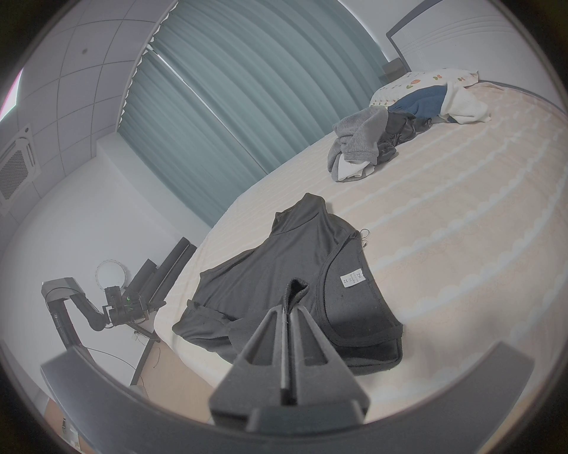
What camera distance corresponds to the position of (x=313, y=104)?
46.61 inches

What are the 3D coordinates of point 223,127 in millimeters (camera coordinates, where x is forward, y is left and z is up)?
(1463, 665, 1122)

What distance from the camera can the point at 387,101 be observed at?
60.4 cm

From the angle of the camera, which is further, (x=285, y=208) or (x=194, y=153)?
(x=194, y=153)

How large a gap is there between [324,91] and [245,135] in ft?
3.019

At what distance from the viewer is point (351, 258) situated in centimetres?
22.5

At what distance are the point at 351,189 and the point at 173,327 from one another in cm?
70.8

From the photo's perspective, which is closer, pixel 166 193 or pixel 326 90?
pixel 326 90

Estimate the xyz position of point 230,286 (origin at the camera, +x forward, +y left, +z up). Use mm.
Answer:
(393, 146, -162)

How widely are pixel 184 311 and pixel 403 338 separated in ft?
2.109

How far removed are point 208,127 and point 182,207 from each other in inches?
56.68

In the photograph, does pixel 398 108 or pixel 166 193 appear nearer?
pixel 398 108

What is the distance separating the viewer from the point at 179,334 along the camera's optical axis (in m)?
0.354

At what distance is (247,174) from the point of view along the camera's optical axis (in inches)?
71.38

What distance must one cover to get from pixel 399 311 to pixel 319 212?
0.814 ft

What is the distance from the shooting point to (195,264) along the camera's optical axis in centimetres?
83.7

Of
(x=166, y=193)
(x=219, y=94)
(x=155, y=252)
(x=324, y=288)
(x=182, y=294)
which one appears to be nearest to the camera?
(x=324, y=288)

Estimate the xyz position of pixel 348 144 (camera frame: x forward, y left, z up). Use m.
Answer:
(0.334, -0.162, 0.205)

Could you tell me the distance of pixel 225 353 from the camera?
222mm

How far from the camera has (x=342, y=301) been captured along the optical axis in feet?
0.601

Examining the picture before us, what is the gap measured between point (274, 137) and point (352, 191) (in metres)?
1.437

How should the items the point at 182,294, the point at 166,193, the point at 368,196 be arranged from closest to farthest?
the point at 368,196
the point at 182,294
the point at 166,193

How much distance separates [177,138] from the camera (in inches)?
61.83
